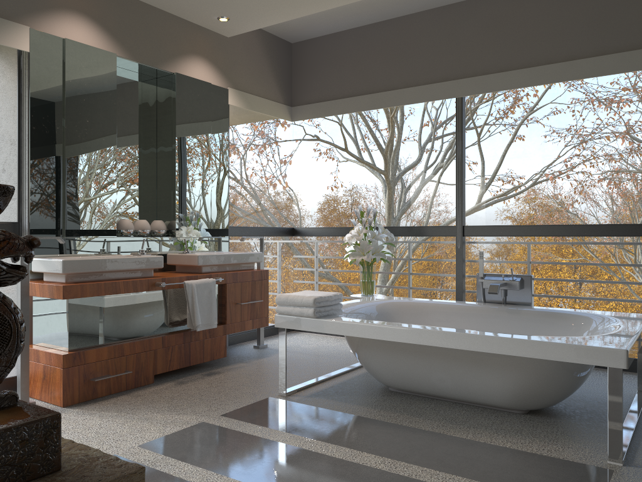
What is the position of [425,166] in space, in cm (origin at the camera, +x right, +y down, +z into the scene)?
(341, -224, 1816)

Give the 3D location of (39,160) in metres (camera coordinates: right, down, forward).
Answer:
(-1.81, -0.48, 3.58)

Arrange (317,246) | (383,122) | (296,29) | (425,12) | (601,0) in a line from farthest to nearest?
(317,246), (383,122), (296,29), (425,12), (601,0)

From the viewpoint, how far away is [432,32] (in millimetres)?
4905

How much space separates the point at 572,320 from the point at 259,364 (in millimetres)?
2257

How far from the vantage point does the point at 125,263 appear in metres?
3.63

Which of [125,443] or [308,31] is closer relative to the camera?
[125,443]

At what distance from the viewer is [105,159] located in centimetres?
395

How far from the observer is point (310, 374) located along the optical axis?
4.00 meters

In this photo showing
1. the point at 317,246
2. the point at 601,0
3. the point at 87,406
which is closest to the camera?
the point at 87,406

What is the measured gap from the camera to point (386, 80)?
16.9ft

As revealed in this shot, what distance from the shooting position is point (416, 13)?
499 cm

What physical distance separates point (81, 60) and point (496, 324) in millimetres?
3367

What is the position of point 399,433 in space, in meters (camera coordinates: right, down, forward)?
(0.40, 1.00, 2.79)

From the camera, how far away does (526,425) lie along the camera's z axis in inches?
115

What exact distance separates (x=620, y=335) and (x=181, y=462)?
2169mm

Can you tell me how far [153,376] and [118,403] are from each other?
45cm

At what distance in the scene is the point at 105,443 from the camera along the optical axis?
2665mm

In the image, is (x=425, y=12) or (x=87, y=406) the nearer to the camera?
(x=87, y=406)

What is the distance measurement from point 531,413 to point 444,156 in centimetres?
1561

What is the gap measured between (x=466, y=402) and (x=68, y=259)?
8.23 ft

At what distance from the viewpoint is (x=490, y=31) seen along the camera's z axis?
4.61m

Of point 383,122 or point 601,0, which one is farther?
point 383,122
